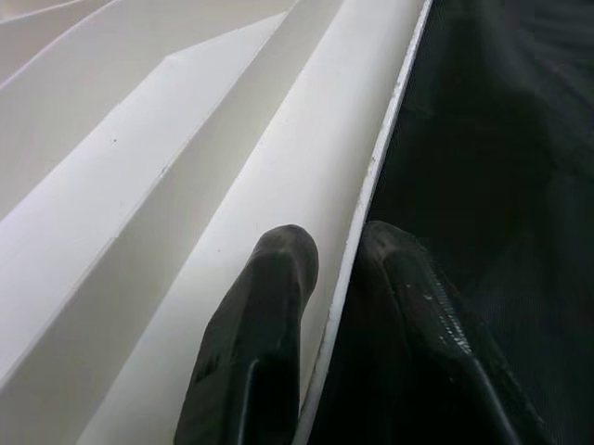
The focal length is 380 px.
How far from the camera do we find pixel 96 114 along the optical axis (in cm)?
21.1

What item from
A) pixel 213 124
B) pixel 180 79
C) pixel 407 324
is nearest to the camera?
pixel 407 324

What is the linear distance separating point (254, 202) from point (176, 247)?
3.7 centimetres

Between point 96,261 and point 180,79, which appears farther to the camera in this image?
point 180,79

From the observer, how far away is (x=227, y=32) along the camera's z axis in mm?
242

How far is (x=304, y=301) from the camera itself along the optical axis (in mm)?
74

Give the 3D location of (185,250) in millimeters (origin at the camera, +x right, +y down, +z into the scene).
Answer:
(-43, 11, 142)

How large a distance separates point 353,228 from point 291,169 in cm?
8.2

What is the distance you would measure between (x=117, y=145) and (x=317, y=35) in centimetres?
13.1

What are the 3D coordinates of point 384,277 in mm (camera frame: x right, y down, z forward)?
(15, 10, 68)

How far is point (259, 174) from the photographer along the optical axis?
0.167 metres

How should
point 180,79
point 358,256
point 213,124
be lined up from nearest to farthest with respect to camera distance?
point 358,256
point 213,124
point 180,79

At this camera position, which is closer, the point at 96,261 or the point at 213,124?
the point at 96,261

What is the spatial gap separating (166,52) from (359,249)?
0.225m

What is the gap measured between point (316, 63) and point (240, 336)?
7.40 inches

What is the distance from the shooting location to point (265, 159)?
172 millimetres

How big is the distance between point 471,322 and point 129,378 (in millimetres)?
103

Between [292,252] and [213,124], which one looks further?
[213,124]

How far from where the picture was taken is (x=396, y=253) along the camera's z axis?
0.238 ft

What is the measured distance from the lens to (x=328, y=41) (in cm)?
22.2

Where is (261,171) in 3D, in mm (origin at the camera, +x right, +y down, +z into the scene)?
(-17, -22, 168)

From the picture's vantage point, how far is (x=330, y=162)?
167mm

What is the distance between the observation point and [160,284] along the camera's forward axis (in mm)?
131
